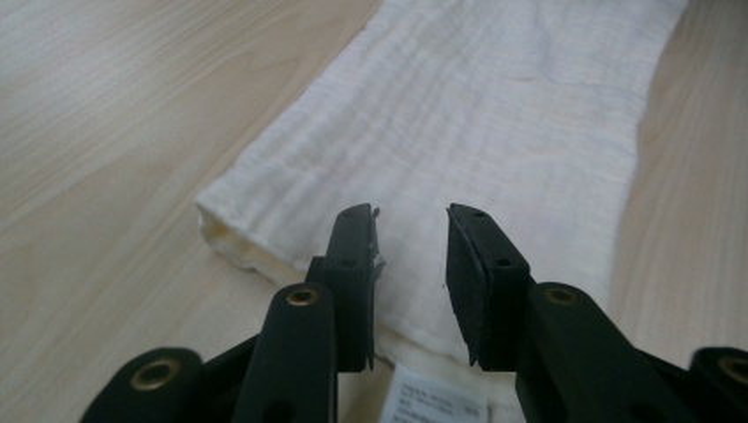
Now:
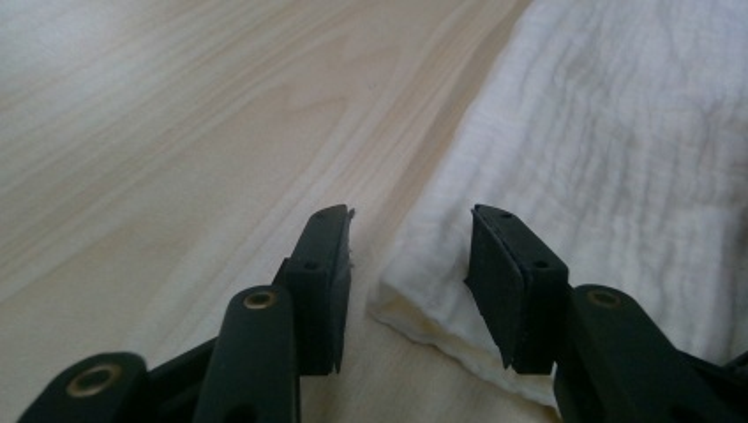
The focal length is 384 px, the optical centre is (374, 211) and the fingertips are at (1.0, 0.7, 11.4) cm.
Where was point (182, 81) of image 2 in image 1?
[166, 54]
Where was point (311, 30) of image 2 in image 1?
[271, 10]
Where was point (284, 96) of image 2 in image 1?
[249, 59]
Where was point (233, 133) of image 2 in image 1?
[208, 88]
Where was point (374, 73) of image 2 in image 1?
[323, 38]
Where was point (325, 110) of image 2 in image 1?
[281, 67]
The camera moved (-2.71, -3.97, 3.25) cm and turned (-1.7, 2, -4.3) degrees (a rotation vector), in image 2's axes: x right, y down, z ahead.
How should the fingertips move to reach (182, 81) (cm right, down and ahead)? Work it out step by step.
In image 1: (166, 54)
Lens distortion: small
With the camera's turn undone = (166, 54) rotated by (1.7, -2, 4.3) degrees = (159, 21)
Parallax in y = 21 − 81 = -60 px
Pixels from centre = 21 − 211 = -190 px
Depth = (focal length × move down − pixels from centre × move ahead) / parallax = (384 × (-3.97) − (-190) × 3.25) / (-60) = (-1524.48 − (-617.5)) / (-60) = -906.98 / (-60) = 15.1 cm
Right of the camera = (x − centre x) × depth / focal length = (182 − 374) × 15.1 / 384 = -7.5 cm
Down from the camera = (y − centre y) × depth / focal length = (81 − 211) × 15.1 / 384 = -5.1 cm
From the fingertips = (right, down, depth) − fingertips = (-7.5, -5.1, 15.1) − (1.0, 0.7, 11.4) = (-8.5, -5.8, 3.7) cm
Would the fingertips close on that exact spot? no
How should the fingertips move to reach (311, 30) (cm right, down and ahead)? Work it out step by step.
In image 1: (271, 10)
Lens distortion: small
With the camera's turn undone = (271, 10) rotated by (1.7, -2, 4.3) degrees = (271, -15)
Parallax in y = -15 − 30 = -45 px
Pixels from centre = -15 − 211 = -226 px
Depth = (focal length × move down − pixels from centre × move ahead) / parallax = (384 × (-3.97) − (-226) × 3.25) / (-45) = (-1524.48 − (-734.5)) / (-45) = -789.98 / (-45) = 17.6 cm
Right of the camera = (x − centre x) × depth / focal length = (311 − 374) × 17.6 / 384 = -2.9 cm
Down from the camera = (y − centre y) × depth / focal length = (30 − 211) × 17.6 / 384 = -8.3 cm
From the fingertips = (right, down, depth) − fingertips = (-2.9, -8.3, 17.6) − (1.0, 0.7, 11.4) = (-3.9, -9.0, 6.2) cm
Would the fingertips close on that exact spot? no
